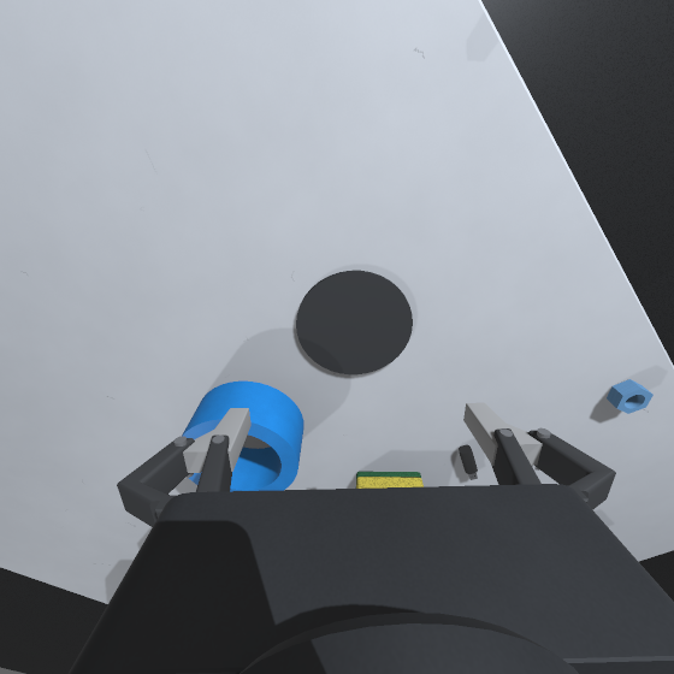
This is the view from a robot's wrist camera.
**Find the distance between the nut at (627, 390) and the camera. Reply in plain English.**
The nut at (627, 390) has a depth from the camera of 281 mm.

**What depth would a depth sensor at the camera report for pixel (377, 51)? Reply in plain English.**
Relative to the camera, pixel (377, 51) sits at a depth of 176 mm.

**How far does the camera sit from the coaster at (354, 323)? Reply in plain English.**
The picture puts the coaster at (354, 323) at a depth of 257 mm.

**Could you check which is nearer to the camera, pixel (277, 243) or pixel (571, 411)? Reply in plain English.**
Between pixel (571, 411) and pixel (277, 243), the nearer to the camera turns out to be pixel (277, 243).

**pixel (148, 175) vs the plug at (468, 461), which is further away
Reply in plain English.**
In terms of distance to the camera, between pixel (148, 175) and the plug at (468, 461) the larger belongs to the plug at (468, 461).

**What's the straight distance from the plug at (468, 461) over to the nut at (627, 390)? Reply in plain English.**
A straight line from the plug at (468, 461) to the nut at (627, 390) would be 153 mm long.

